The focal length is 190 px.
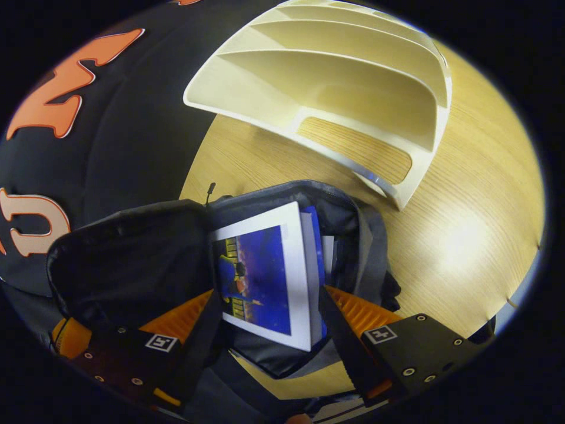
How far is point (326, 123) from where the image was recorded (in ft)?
0.820

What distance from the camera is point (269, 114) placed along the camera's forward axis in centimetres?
24.3

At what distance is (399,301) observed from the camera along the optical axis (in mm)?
191

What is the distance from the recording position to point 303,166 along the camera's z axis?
281 millimetres

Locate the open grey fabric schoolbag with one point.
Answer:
(366, 247)

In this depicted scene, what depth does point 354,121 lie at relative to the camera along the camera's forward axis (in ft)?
0.749

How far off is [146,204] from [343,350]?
593 millimetres

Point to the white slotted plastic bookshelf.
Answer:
(331, 100)

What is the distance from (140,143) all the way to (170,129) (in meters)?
0.102

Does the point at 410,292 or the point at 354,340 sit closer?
the point at 354,340

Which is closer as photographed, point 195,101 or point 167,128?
point 195,101

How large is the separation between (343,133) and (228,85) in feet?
0.551

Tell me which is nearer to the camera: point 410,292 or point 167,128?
point 410,292

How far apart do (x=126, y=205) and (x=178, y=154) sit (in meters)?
0.233

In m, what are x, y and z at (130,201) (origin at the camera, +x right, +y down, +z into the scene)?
(-0.429, -0.040, 0.409)

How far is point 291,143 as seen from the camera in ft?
0.977

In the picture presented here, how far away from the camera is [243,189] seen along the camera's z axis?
13.82 inches

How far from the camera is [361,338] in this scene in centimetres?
6.7

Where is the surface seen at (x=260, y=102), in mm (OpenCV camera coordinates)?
(-26, -174, 220)
